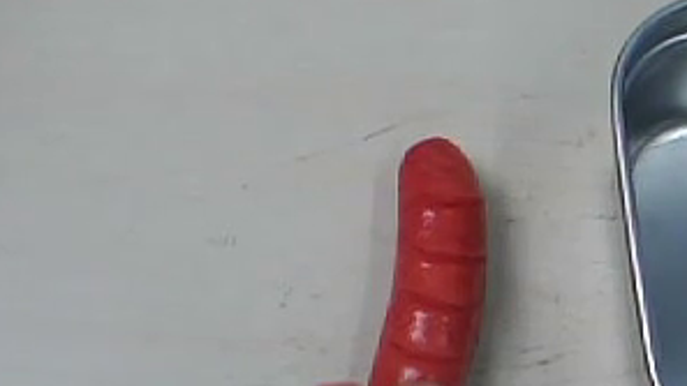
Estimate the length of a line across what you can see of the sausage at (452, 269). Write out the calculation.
Actual size ≈ 2.7 cm
Opposite edges: (396, 262), (485, 274)
Size in pixels = √((485 - 396)² + (274 - 262)²) = 90 px
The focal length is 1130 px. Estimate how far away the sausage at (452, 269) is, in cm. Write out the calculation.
Distance from the camera = focal length · actual size / size in pixels = 1130 · 2.7 / 90 = 33.9 cm
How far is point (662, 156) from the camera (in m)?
0.38
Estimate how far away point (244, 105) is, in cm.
39.1
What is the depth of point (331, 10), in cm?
40.7
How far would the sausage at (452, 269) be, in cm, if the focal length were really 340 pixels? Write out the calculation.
Distance from the camera = focal length · actual size / size in pixels = 340 · 2.7 / 90 = 10.2 cm
